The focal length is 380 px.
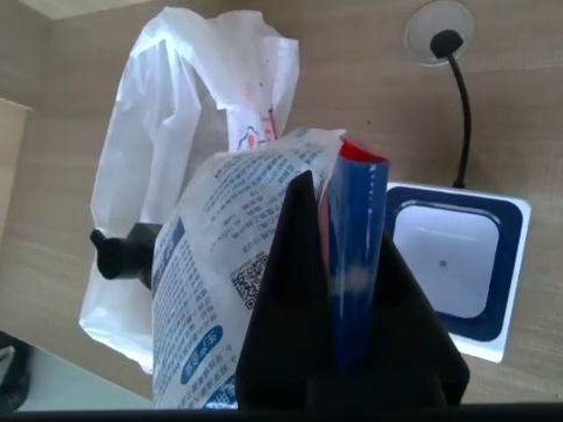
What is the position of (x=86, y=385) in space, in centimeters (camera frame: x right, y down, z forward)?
(-71.9, 64.3, 141.9)

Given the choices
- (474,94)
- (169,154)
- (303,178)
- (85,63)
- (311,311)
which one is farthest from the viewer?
(85,63)

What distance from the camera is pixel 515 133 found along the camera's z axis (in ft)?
0.951

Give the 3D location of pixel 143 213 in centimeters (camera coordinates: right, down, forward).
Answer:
(-14.8, 0.3, 41.6)

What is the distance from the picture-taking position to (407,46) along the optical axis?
1.100ft

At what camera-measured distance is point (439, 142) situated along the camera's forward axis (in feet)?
1.029

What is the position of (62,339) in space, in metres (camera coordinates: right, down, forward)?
(-0.281, 0.165, 0.495)

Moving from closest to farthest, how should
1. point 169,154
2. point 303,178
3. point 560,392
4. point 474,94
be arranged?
point 303,178, point 560,392, point 474,94, point 169,154

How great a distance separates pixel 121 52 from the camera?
0.511 metres

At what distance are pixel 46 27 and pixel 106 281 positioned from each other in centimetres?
43.3

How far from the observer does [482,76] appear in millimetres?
305

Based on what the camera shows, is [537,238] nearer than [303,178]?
No

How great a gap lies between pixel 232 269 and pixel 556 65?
305mm

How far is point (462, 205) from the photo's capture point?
24.1 centimetres

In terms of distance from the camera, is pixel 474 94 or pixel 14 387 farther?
pixel 14 387

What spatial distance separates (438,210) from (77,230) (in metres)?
0.451

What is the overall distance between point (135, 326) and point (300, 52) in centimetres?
31.2

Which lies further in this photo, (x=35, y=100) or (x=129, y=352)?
(x=35, y=100)

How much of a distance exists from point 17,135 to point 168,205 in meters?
0.341

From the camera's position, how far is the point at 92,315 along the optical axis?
360mm

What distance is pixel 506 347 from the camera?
0.276 metres

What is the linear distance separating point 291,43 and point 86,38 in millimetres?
353

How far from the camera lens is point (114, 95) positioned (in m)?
0.506
